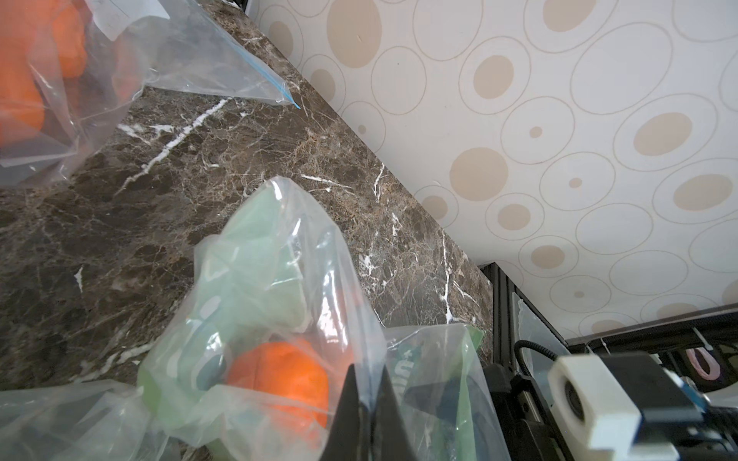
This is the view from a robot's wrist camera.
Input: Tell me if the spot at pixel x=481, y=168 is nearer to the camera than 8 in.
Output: No.
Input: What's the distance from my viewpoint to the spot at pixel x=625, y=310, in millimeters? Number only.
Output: 539
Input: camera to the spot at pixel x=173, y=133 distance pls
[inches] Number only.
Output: 10.5
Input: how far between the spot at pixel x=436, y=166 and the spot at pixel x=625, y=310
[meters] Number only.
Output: 0.485
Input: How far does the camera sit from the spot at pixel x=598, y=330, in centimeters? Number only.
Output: 58.9
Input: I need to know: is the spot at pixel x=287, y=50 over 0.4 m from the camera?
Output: Yes.
